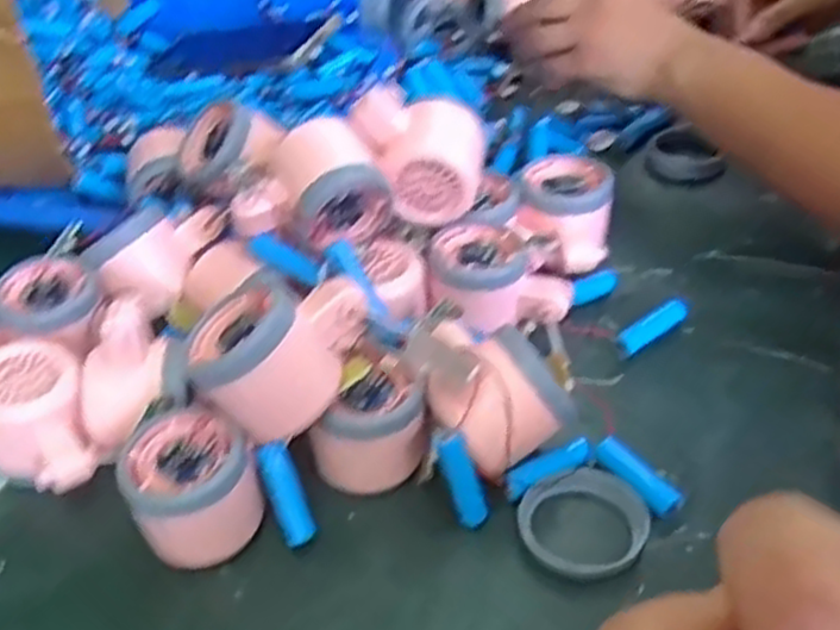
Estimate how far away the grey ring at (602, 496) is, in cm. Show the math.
Edge pixels: (516, 523), (651, 523)
Physical span ≈ 6.4 cm
Apparent span = 651 - 516 = 135 px
Focal length ≈ 860 px
Distance from the camera = focal length × physical span / apparent span = 860 × 6.4 / 135 = 40.8 cm
